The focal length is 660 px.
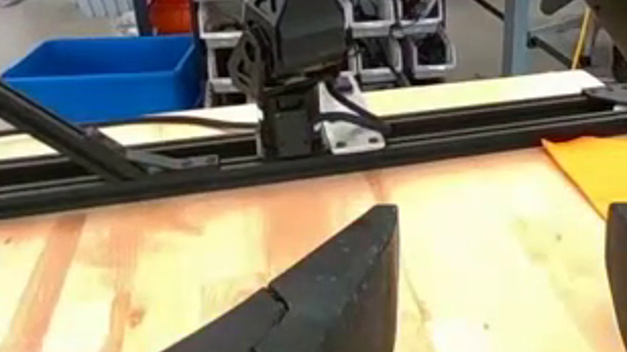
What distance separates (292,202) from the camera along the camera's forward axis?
580 mm

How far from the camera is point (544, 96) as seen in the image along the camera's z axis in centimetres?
70.3

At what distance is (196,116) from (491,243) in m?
0.366

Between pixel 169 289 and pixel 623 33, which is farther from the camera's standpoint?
pixel 169 289

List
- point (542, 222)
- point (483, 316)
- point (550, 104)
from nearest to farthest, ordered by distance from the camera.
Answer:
point (483, 316) → point (542, 222) → point (550, 104)

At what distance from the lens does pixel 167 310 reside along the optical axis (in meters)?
0.473

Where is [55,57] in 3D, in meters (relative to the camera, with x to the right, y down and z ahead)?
(-0.842, -0.402, 2.355)

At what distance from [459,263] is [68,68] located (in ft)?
6.995

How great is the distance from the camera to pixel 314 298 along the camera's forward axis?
0.073 meters

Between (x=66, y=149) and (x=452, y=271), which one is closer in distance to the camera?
(x=452, y=271)

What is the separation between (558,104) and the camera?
0.665m

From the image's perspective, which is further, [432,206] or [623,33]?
[432,206]

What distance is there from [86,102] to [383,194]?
1.656 metres

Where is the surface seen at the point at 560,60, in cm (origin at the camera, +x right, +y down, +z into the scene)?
(120.4, -56.3, 303.2)

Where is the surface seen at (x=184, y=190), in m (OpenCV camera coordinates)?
(-0.108, 0.011, 0.602)

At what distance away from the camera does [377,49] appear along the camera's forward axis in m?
2.278

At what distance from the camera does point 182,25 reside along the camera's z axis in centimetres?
258.1

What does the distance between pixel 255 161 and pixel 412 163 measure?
14.3 centimetres

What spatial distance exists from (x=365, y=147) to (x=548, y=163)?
0.173 metres

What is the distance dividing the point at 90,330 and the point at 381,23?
1867 millimetres

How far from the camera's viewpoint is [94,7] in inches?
104.03

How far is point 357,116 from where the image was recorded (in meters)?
0.635

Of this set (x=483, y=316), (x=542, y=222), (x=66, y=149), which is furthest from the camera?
(x=66, y=149)
